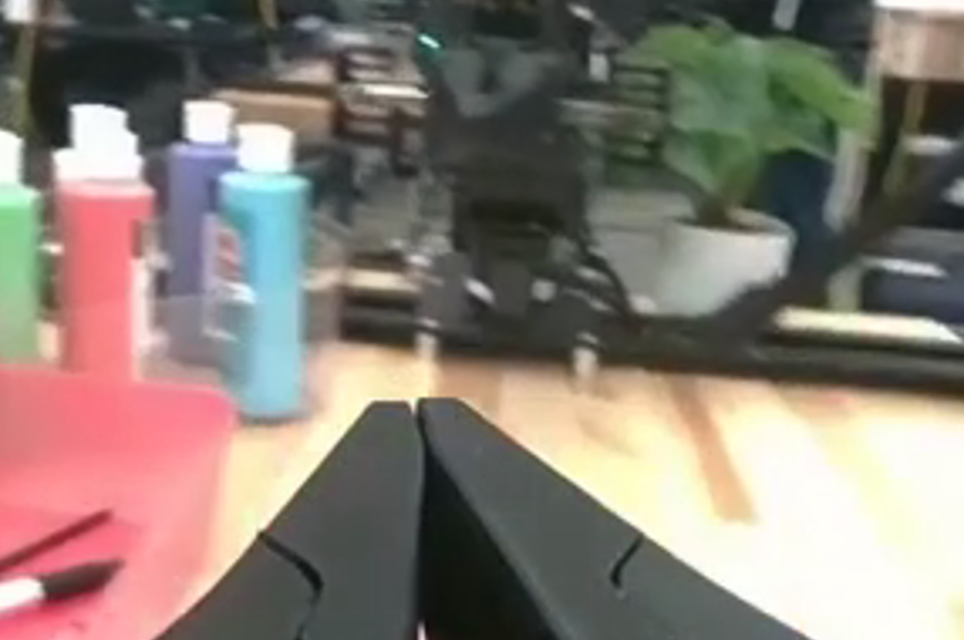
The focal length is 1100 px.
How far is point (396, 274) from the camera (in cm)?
85.9
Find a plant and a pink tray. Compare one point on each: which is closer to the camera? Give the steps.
Plant: pixel (766, 96), depth ≈ 78.5 cm
Pink tray: pixel (55, 446), depth ≈ 53.1 cm
Depths: 53.1 < 78.5
Closer to the camera: pink tray
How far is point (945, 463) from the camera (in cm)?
64.3
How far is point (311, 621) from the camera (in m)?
0.063
